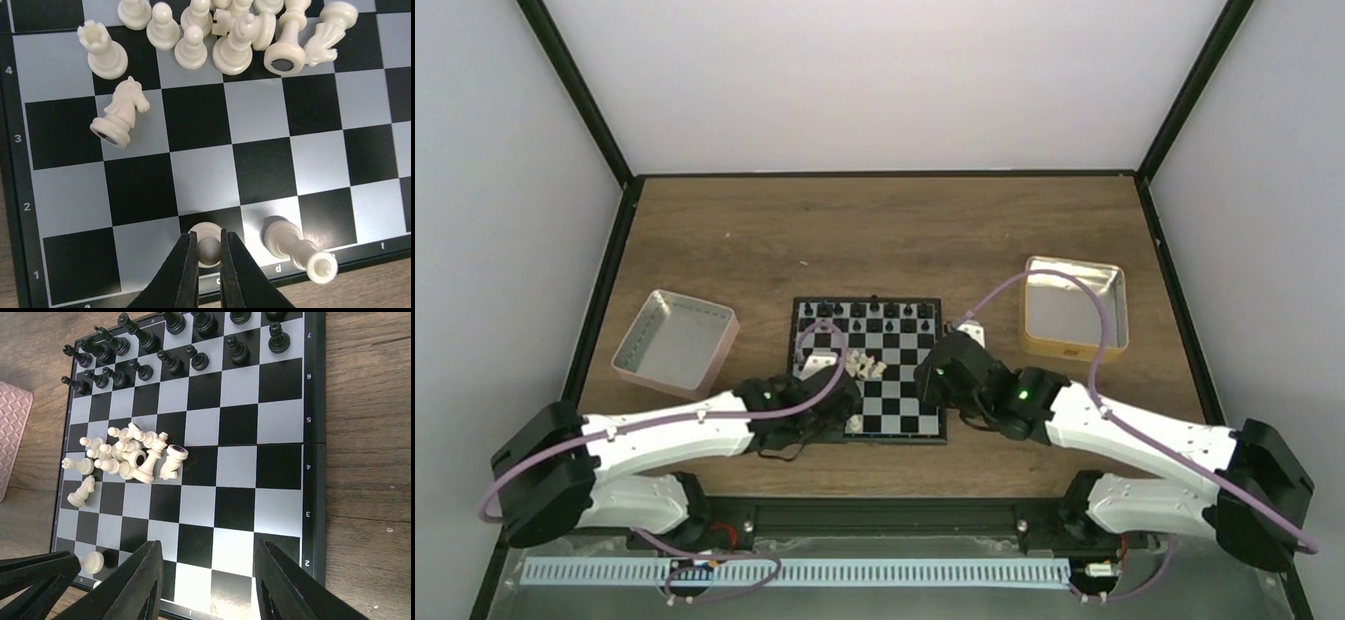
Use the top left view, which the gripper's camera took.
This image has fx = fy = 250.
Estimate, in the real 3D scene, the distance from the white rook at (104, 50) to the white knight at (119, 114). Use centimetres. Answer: 2.6
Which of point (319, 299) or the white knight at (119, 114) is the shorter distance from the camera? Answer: white knight at (119, 114)
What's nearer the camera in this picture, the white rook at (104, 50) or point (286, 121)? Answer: white rook at (104, 50)
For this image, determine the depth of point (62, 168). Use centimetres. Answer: 11.7
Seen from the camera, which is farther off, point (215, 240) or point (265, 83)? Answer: point (265, 83)
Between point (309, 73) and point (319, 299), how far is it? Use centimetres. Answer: 13.4
